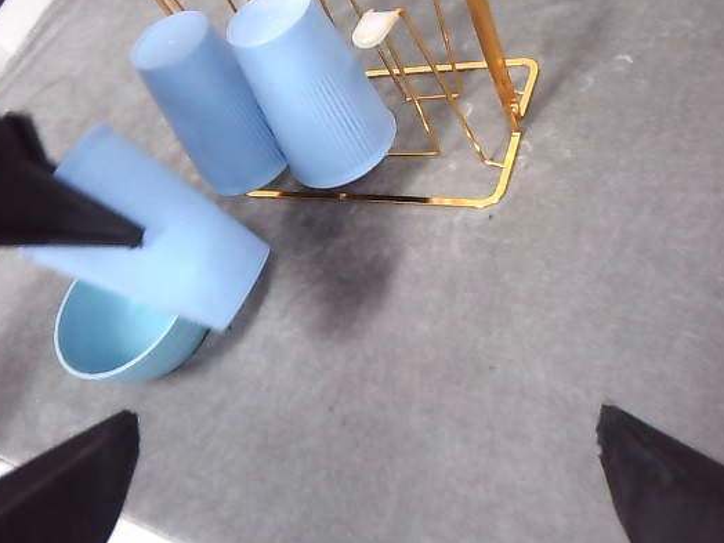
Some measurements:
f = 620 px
Input: Compared with pixel <65, 26>, is pixel <505, 442> closer to the camera?
Output: yes
Input: What's the depth of pixel <289, 257> in this frame?
Output: about 47.3 centimetres
Input: Along the viewing direction, how far away is pixel <100, 184>?
Output: about 28.5 centimetres
